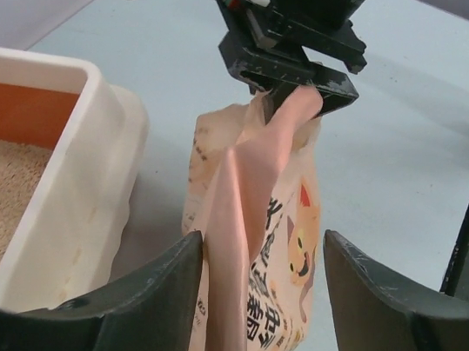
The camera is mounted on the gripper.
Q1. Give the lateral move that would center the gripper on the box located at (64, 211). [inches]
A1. left by 6.4 in

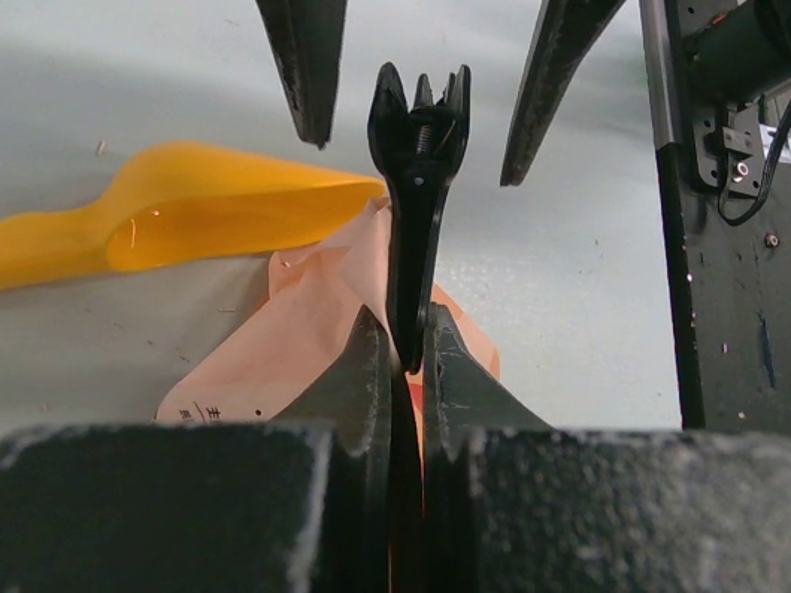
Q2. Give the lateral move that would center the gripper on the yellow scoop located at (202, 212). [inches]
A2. left by 3.4 in

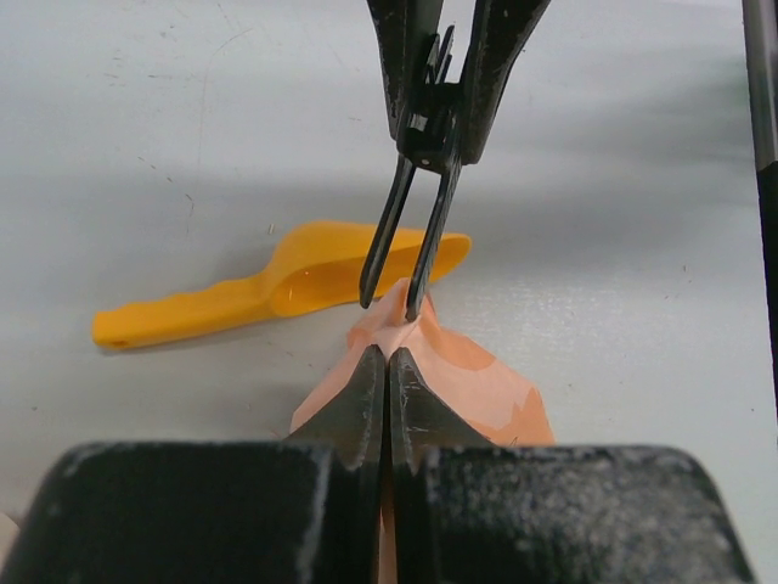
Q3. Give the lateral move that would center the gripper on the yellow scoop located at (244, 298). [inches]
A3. left by 3.3 in

